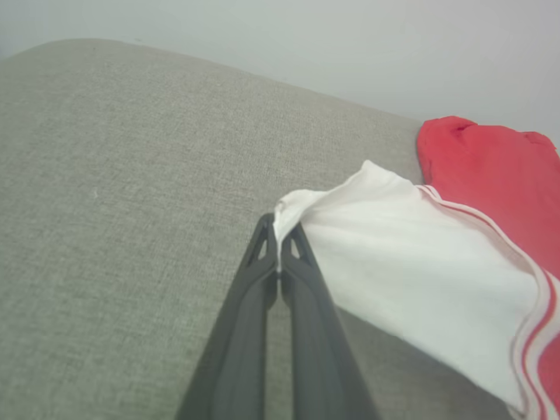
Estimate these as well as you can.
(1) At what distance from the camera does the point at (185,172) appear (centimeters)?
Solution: Roughly 19.6cm.
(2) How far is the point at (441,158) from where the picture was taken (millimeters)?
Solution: 273mm from the camera.
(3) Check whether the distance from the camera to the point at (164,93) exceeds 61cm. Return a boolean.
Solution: false
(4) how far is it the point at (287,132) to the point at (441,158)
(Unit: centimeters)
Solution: I'd say 15.5cm.
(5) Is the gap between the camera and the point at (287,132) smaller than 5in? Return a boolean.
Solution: false
